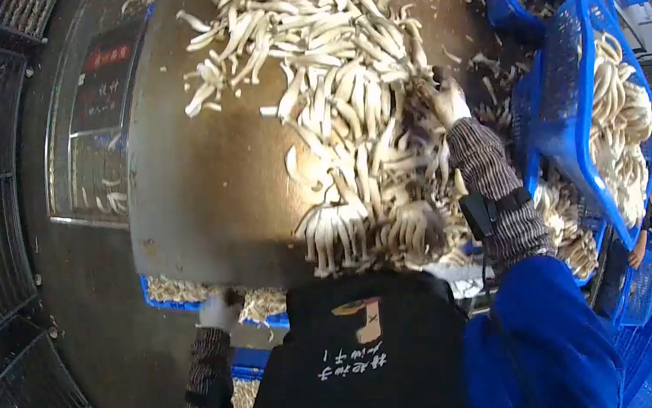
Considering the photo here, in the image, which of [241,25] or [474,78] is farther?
[474,78]

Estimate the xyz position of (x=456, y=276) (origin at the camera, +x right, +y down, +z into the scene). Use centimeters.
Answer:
(51.9, 29.0, 94.5)

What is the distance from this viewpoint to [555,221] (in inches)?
18.91

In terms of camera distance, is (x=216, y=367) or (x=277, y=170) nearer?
(x=216, y=367)

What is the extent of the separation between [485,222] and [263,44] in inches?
20.72

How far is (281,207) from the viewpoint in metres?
0.548

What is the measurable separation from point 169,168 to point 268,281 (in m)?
0.338

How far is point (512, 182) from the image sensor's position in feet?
1.075

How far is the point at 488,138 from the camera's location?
347mm

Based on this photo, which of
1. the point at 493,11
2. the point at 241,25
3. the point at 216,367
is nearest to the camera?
the point at 216,367

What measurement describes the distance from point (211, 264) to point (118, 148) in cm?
60.1

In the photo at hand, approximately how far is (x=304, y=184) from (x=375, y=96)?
22.8cm

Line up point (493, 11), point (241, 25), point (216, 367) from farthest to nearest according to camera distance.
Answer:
point (493, 11) > point (241, 25) > point (216, 367)

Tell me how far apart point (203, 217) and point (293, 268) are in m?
0.226

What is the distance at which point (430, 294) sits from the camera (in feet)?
1.519

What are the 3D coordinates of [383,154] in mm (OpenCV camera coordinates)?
(116, -101, 524)

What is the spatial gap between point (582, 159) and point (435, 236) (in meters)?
0.348

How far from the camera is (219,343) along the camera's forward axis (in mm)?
424

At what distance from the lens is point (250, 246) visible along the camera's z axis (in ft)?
1.825

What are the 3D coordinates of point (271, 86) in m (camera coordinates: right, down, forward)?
(-0.114, -0.241, 0.504)

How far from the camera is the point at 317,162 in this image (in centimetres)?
53.5

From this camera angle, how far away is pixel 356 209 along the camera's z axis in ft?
1.698
